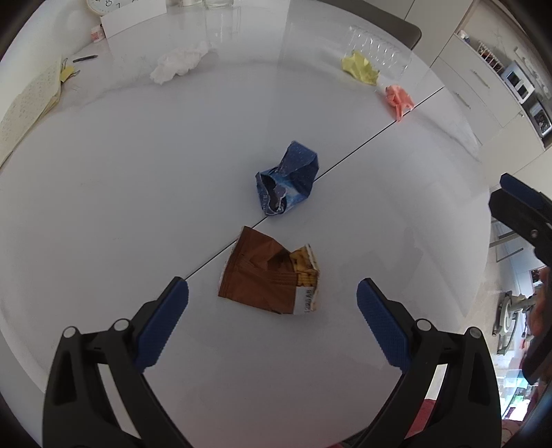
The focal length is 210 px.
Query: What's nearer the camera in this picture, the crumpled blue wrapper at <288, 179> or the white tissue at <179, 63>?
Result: The crumpled blue wrapper.
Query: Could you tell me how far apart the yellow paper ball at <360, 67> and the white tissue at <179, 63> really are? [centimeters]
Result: Around 25 centimeters.
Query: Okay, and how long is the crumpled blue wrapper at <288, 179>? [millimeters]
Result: Around 56 millimeters.
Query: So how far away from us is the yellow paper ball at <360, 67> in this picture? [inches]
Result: Around 9 inches.
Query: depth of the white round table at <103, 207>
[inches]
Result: Around 6 inches.
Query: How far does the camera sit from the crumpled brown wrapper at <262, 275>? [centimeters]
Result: Around 13 centimeters.
